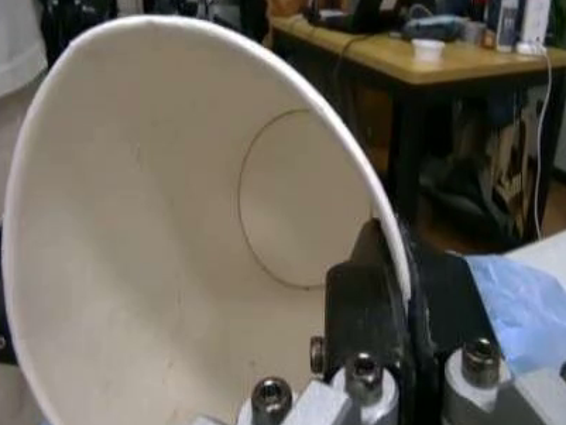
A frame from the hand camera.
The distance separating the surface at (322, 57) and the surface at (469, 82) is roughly 0.56 metres.
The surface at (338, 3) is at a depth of 2.20 metres.
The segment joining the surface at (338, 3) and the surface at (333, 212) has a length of 2.19 metres.
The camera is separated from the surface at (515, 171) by 2.29 metres.
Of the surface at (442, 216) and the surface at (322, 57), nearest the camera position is the surface at (322, 57).
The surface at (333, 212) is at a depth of 0.16 metres.
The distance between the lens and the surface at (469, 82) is 1.34 metres.
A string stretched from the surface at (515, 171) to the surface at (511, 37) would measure 0.96 metres.
